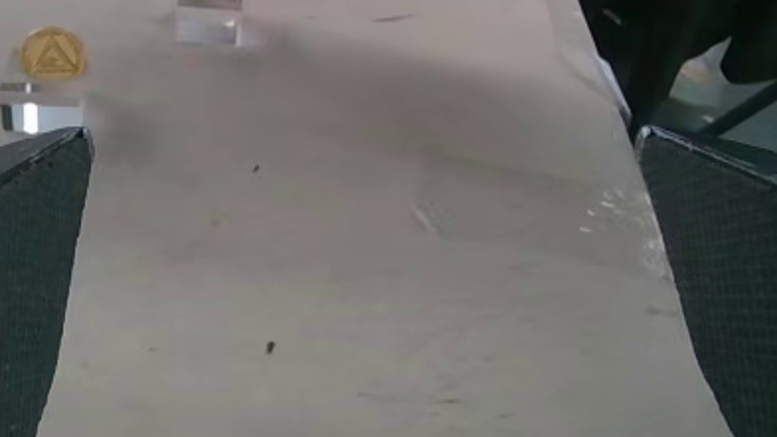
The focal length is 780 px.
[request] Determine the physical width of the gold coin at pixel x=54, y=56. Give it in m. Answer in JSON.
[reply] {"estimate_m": 0.021}
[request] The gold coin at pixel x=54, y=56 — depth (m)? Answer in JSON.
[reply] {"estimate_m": 0.268}
